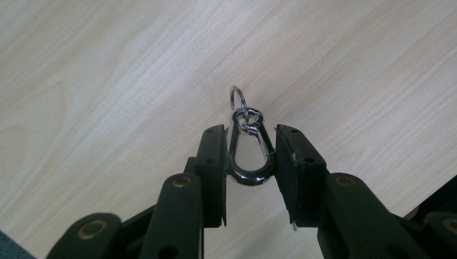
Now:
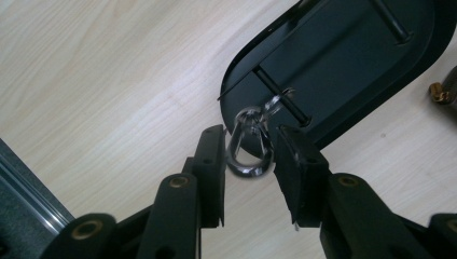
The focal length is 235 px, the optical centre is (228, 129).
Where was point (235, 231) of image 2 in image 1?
[208, 123]
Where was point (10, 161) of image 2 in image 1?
out of view
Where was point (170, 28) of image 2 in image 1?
out of view
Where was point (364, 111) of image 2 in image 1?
out of view
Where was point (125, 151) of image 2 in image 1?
out of view
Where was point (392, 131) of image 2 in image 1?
out of view
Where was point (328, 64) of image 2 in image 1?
out of view
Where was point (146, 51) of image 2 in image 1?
out of view
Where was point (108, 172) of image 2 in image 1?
out of view
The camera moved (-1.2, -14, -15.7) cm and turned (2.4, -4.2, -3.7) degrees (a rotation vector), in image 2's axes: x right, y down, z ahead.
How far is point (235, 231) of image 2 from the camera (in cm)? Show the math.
Same point in image 1: (208, 123)
Lens distortion: small
Corrected for the turn = (208, 123) rotated by (-2.4, 4.2, 3.7) degrees = (225, 132)
Disparity in y = 132 - 231 = -99 px
Pixels from centre = 132 - 129 = 3 px
Depth = (focal length * move down - pixels from centre * move ahead) / disparity = (235 * (-14) - 3 * (-15.7)) / (-99) = (-3290 - (-47.1)) / (-99) = -3242.9 / (-99) = 32.8 cm
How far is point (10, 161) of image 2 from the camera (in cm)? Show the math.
Same point in image 1: out of view, so can't triangulate
Estimated depth ~ 100.8 cm
